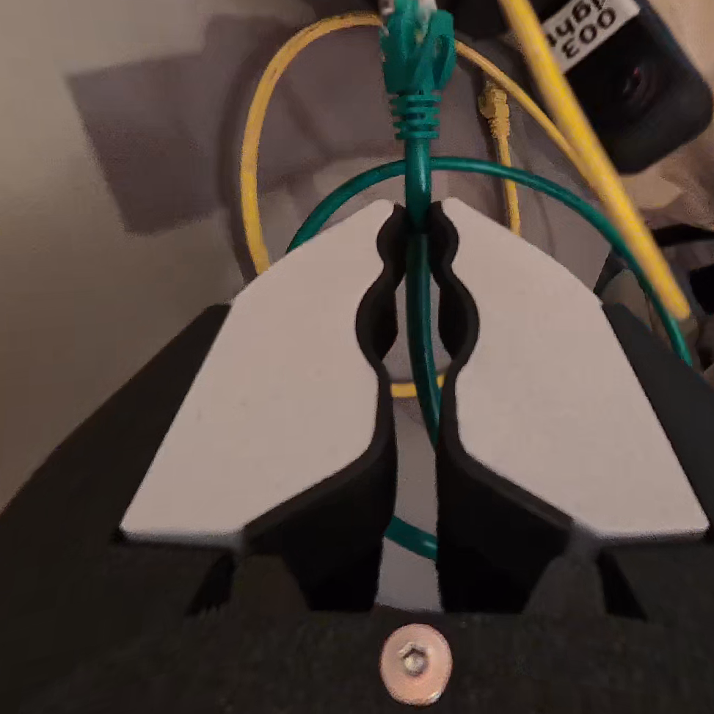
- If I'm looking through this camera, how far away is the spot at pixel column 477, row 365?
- 0.083 m
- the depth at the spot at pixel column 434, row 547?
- 0.264 m
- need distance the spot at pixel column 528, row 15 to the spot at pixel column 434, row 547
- 0.209 m
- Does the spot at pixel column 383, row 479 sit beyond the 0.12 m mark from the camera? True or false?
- False
